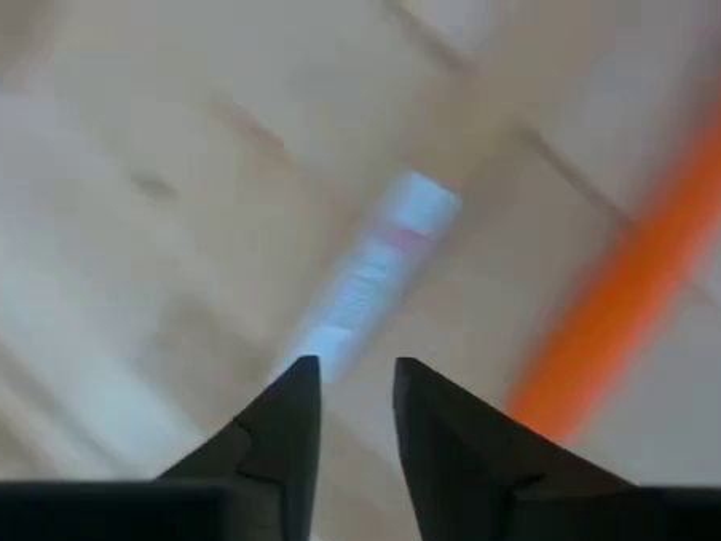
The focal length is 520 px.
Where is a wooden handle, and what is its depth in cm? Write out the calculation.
Location: (598, 337)
Edges: (654, 206), (708, 245)
Size in pixels = √((708 - 654)² + (245 - 206)²) = 67 px
Actual size ≈ 1.5 cm
Depth = focal length × actual size / size in pixels = 520 × 1.5 / 67 = 11.6 cm
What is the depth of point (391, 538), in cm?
16.7
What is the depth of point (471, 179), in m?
0.123
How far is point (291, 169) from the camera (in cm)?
13.5
